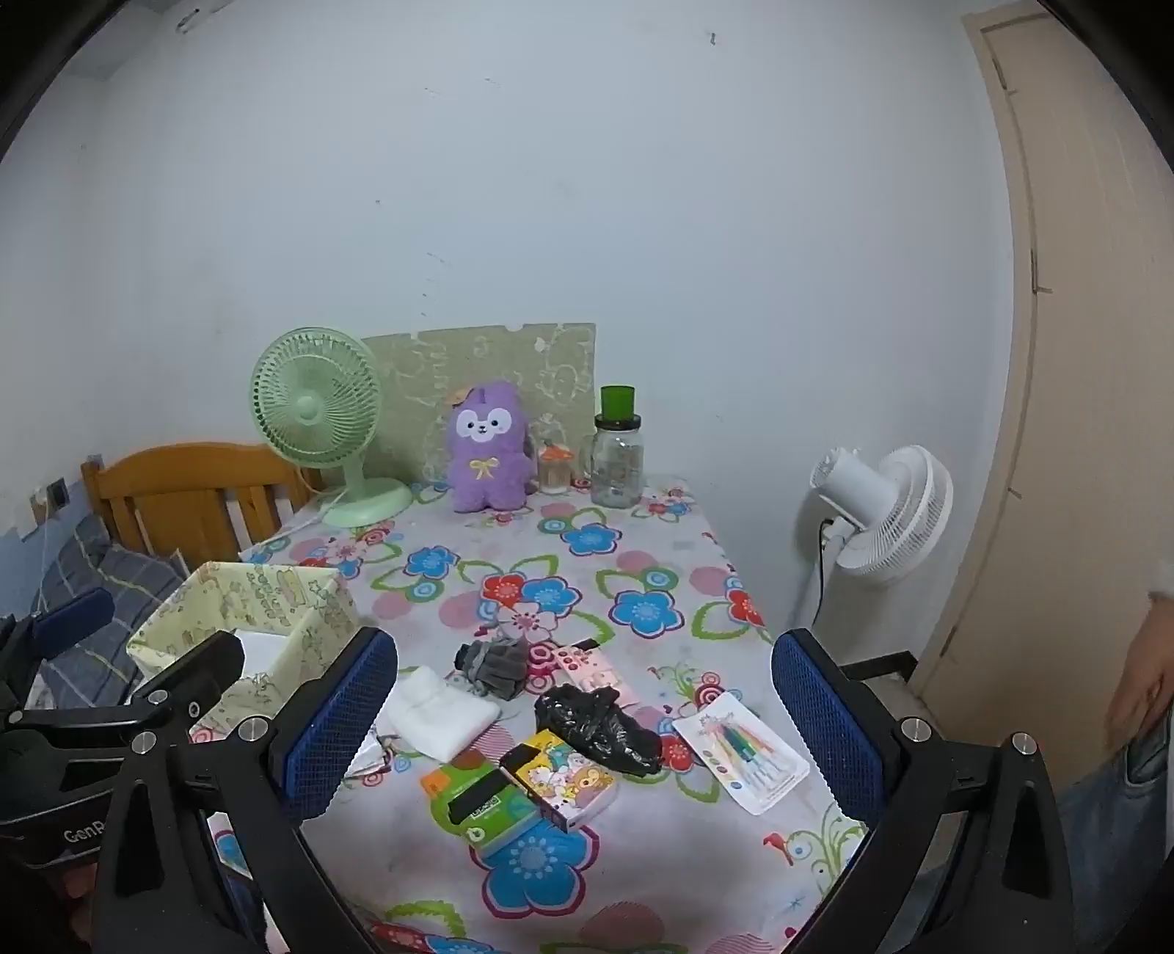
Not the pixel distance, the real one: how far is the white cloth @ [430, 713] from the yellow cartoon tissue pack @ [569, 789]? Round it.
13 centimetres.
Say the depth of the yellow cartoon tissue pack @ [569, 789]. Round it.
26 centimetres.
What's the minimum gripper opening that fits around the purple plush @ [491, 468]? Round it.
12 centimetres.
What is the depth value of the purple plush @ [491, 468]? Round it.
69 centimetres.
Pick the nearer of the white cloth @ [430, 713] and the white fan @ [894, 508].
The white cloth.
